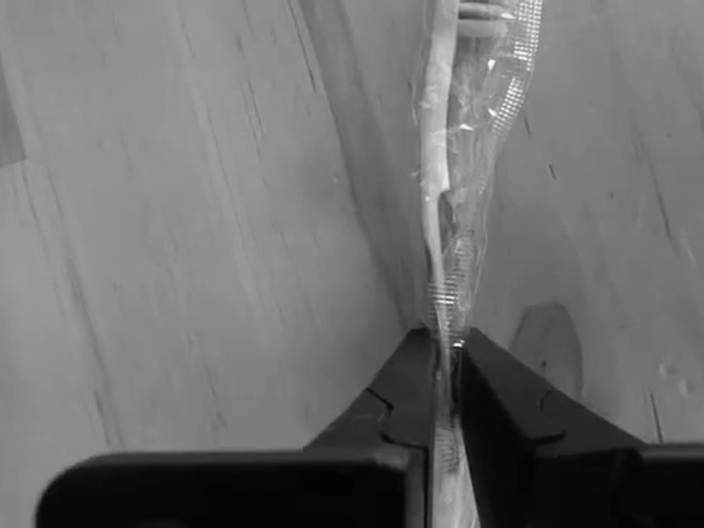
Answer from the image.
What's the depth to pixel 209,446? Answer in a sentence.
The range from the camera to pixel 209,446 is 112 mm.
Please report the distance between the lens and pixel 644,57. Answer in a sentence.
In camera coordinates, pixel 644,57 has a depth of 89 mm.
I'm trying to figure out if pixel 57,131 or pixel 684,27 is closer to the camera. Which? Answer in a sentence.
In the comparison between pixel 57,131 and pixel 684,27, the closer to the camera is pixel 684,27.
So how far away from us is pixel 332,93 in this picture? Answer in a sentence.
From the viewpoint of this photo, pixel 332,93 is 104 mm away.
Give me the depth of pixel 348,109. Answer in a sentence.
In this image, the depth of pixel 348,109 is roughly 103 mm.
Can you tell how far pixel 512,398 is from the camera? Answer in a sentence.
Pixel 512,398 has a depth from the camera of 68 mm.
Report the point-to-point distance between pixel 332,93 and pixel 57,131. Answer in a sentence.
Pixel 332,93 and pixel 57,131 are 67 mm apart.
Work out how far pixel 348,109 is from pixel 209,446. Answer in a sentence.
A straight line from pixel 348,109 to pixel 209,446 would be 82 mm long.
